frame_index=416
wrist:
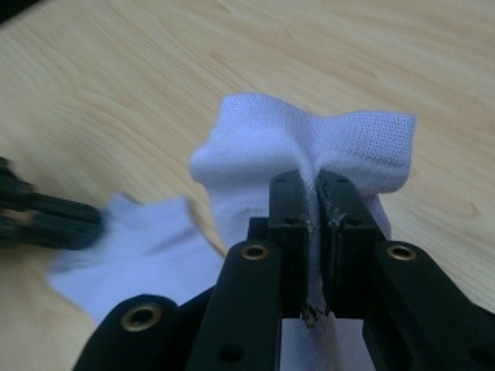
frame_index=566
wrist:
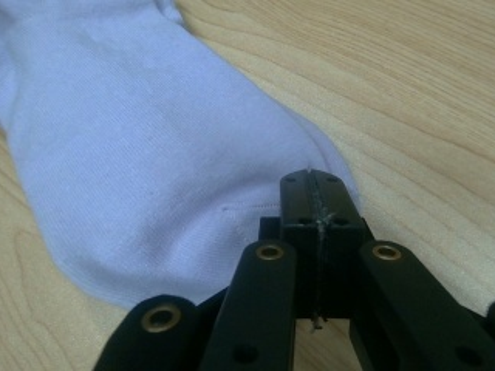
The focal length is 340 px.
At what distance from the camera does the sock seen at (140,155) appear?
9.8 centimetres.
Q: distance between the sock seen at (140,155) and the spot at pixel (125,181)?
0.8 centimetres.
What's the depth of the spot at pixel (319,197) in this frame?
8.3 centimetres.
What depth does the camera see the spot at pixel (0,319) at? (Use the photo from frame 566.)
11.8 centimetres.
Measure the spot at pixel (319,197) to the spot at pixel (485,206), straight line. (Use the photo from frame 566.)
6.3 centimetres.
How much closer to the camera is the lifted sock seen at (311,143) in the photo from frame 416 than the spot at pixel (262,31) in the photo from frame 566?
5.4 centimetres.
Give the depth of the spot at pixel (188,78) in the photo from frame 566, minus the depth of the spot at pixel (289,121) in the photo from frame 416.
2.2 centimetres.
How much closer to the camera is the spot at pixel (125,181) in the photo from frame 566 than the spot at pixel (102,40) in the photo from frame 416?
27.0 centimetres.
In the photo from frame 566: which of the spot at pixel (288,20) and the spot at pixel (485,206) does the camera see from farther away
The spot at pixel (288,20).
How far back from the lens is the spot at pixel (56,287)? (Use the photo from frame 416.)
22.5 centimetres.
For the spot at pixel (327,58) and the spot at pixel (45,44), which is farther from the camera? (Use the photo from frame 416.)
The spot at pixel (45,44).
